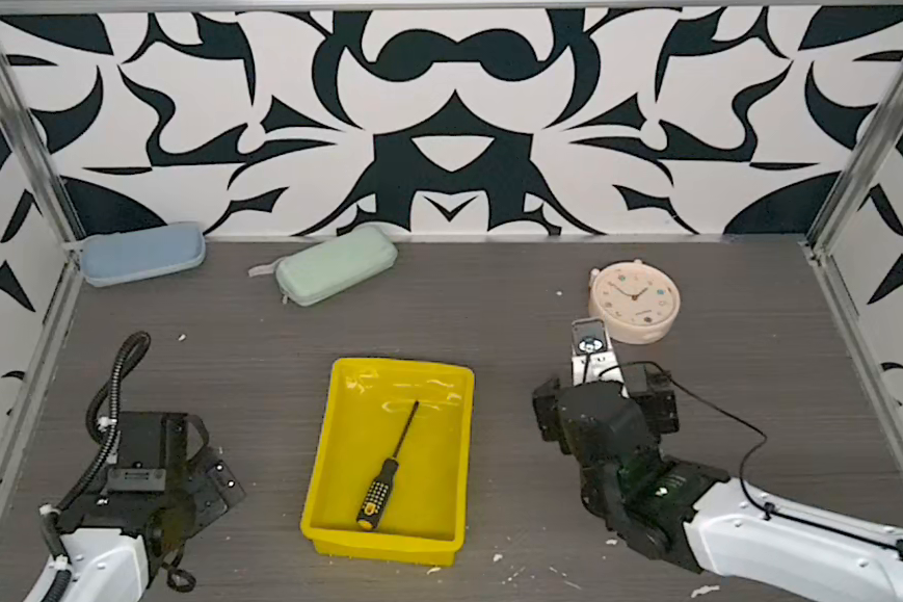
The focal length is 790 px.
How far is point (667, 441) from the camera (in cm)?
79.1
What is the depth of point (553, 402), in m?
0.793
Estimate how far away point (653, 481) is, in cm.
68.6
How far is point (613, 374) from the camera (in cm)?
75.8
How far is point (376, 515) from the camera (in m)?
0.915
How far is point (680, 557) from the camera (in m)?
0.634
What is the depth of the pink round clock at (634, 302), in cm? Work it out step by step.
Opposite edges: (586, 302), (683, 302)
Physical span ≈ 14.0 cm
Apparent span = 683 - 586 = 97 px
Distance from the camera = focal length * physical span / apparent span = 790 * 14.0 / 97 = 114.0 cm
